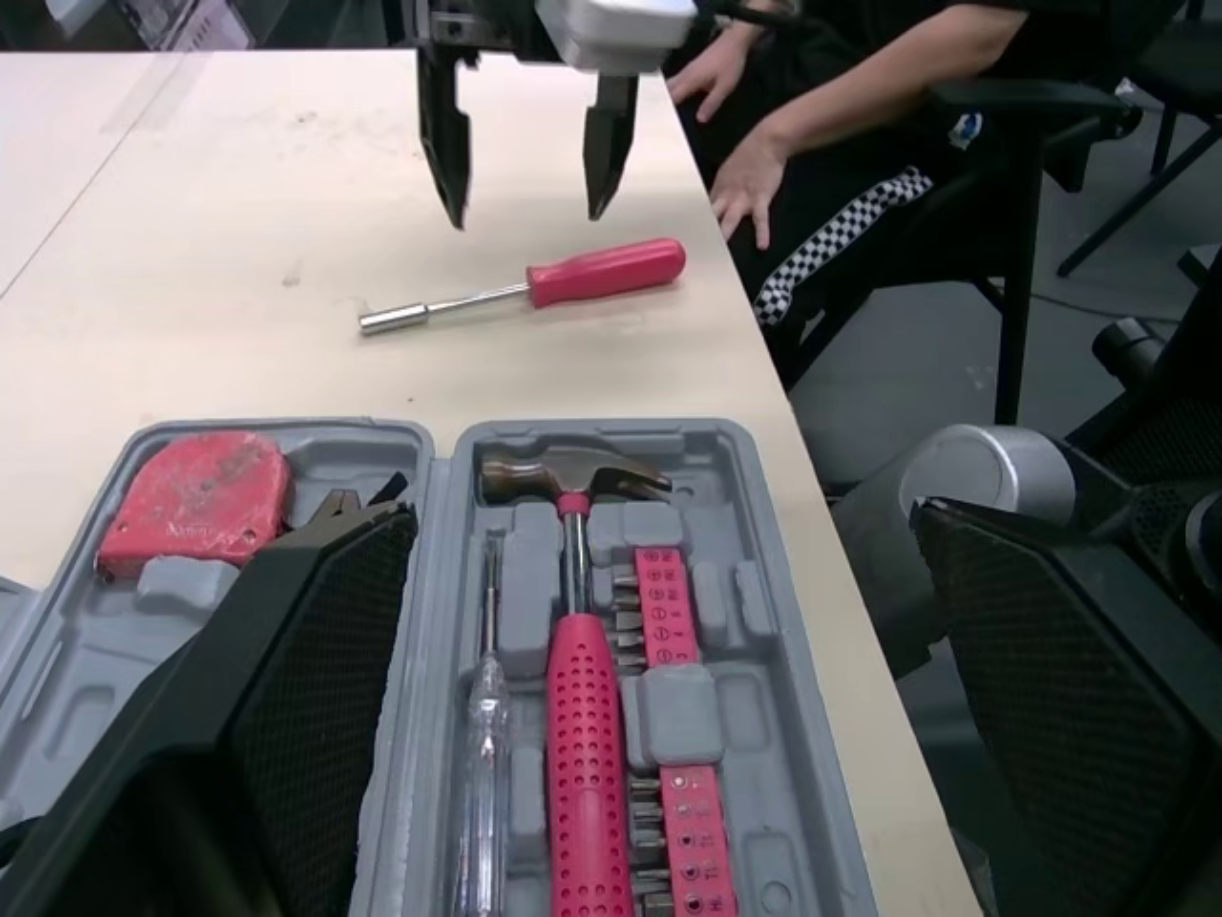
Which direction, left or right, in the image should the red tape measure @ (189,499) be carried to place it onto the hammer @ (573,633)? right
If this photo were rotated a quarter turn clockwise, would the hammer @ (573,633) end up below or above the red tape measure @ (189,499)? below
